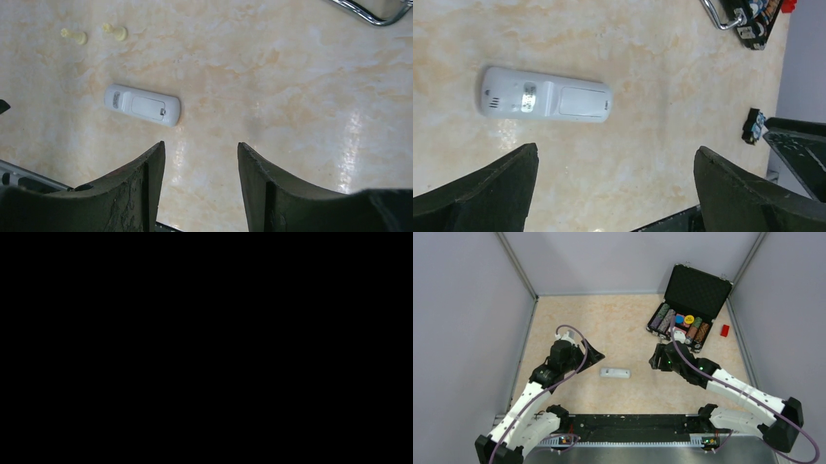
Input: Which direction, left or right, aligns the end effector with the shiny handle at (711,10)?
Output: For alignment with the shiny handle at (711,10), the direction of travel is right.
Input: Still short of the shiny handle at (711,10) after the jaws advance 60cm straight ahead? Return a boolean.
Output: False
